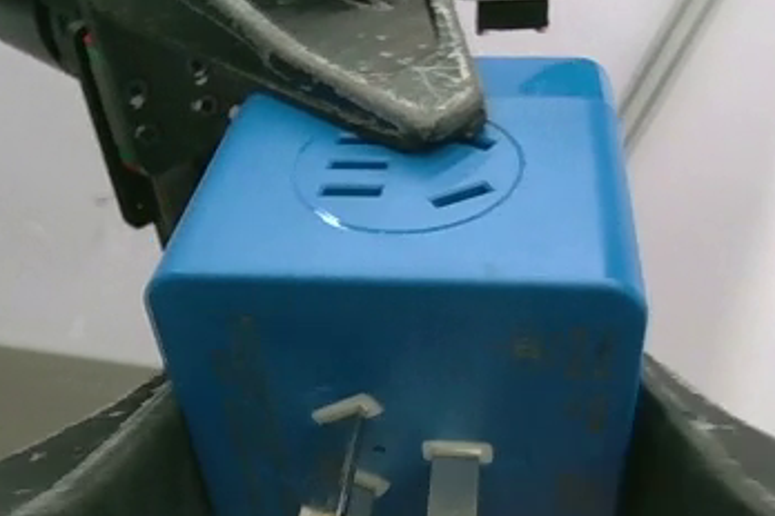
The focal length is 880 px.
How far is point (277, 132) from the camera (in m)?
0.12
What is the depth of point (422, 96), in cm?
11.8
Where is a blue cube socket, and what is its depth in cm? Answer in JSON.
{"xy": [401, 332], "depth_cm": 10.2}
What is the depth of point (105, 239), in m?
0.78
